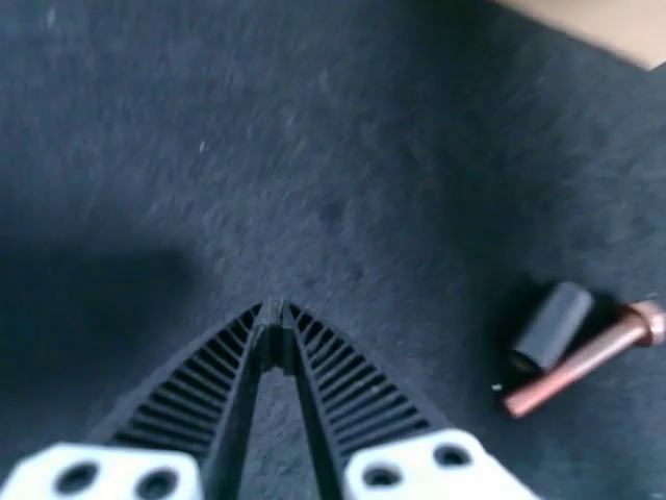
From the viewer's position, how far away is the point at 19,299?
137 millimetres

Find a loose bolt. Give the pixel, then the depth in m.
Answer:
(578, 363), 0.171 m

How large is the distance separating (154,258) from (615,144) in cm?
19.2

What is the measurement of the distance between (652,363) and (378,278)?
116 millimetres

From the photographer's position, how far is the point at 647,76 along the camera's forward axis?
21.7 centimetres

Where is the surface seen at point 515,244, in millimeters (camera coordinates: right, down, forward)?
(74, 1, 181)

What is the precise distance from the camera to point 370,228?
0.168 metres

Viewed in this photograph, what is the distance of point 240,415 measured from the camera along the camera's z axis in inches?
3.91

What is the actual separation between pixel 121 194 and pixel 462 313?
12.2 cm

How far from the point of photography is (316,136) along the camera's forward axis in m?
0.170

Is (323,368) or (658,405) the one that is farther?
(658,405)

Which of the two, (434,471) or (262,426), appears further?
(262,426)

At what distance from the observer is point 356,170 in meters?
0.172

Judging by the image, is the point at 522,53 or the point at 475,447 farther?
the point at 522,53

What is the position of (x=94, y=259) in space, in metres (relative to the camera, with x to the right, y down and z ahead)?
(-0.069, 0.005, 0.144)

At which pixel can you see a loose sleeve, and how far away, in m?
[552,326], 0.166 m

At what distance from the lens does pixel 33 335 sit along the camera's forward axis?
0.136 metres

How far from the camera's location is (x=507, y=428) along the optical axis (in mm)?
164

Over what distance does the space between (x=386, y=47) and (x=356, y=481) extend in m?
0.161
